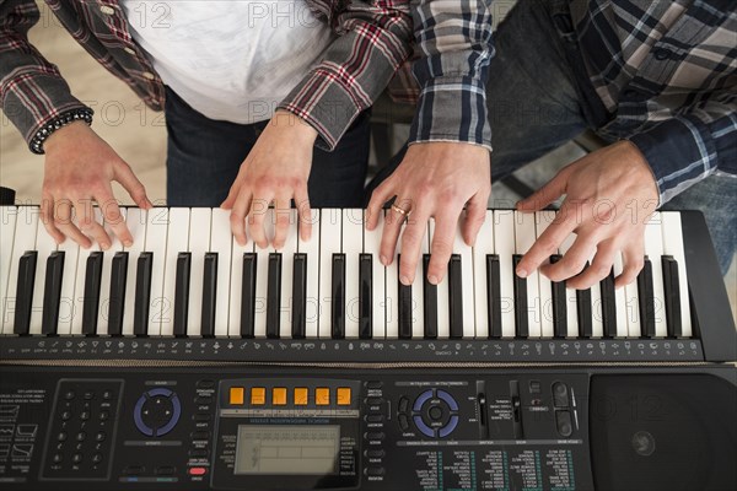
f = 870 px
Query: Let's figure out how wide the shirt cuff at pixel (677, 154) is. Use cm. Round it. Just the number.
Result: 8
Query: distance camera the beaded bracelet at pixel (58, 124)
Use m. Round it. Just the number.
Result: 0.94
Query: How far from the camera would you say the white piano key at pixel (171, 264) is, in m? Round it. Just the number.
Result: 0.88
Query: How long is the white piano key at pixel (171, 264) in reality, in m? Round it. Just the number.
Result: 0.13
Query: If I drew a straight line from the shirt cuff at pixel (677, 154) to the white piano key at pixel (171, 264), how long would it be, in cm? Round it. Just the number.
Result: 54
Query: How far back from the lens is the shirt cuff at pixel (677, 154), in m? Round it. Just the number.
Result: 0.92
